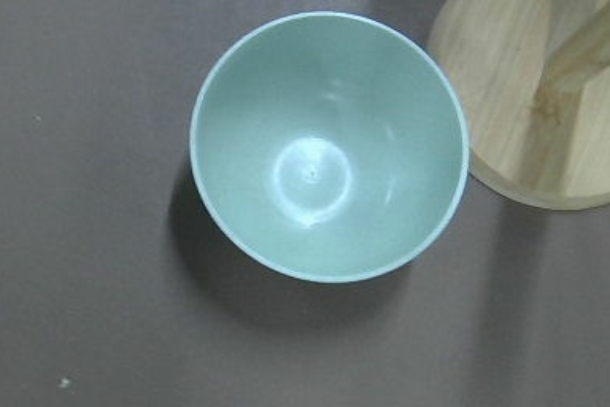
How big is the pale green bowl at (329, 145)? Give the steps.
Actual span: about 13.3 cm
Edge pixels: (191, 147), (467, 147)
Span in pixels = 467 - 191 = 276 px
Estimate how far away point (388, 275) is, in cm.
40.1
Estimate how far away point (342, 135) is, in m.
0.399
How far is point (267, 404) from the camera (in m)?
0.391
